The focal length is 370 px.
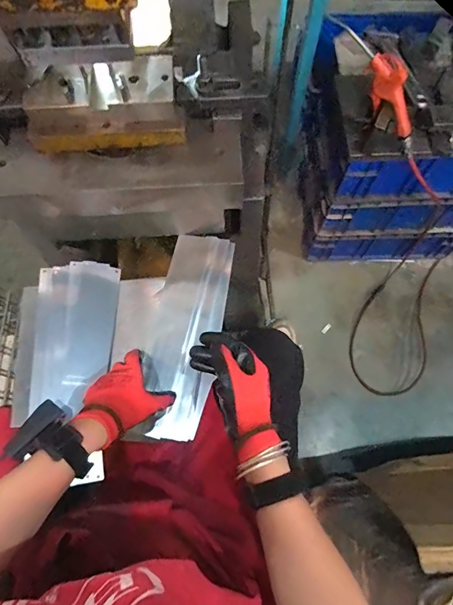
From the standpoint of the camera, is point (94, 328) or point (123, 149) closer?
point (123, 149)

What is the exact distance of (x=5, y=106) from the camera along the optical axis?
1.621ft

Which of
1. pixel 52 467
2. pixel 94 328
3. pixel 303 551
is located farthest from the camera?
pixel 94 328

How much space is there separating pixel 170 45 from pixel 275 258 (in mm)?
782

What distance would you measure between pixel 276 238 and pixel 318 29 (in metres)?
0.614

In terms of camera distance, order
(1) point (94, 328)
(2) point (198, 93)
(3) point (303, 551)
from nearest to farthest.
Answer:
(3) point (303, 551)
(2) point (198, 93)
(1) point (94, 328)

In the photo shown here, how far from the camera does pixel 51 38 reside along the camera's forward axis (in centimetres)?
39.8

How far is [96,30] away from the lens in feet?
1.295

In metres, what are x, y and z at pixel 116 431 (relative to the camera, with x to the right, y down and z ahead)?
(-0.129, 0.152, 0.436)

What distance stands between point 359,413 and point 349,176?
66.2 cm

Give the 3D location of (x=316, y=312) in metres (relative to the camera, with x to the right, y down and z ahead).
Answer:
(0.281, 0.033, 1.149)

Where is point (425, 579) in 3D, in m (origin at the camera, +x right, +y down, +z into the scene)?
(0.237, 0.329, 0.423)

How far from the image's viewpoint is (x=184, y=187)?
0.515m

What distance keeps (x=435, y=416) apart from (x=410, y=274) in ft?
1.451

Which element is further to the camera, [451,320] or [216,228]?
[451,320]

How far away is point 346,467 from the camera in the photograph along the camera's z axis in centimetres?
102.0

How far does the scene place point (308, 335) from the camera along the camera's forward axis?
1147 millimetres

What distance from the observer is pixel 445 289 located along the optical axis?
115.9cm

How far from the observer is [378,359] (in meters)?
1.103

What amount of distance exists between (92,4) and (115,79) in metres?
0.167

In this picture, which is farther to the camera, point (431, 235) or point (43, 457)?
point (431, 235)

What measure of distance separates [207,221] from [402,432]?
85.8cm

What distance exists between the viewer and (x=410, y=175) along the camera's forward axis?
2.620 feet
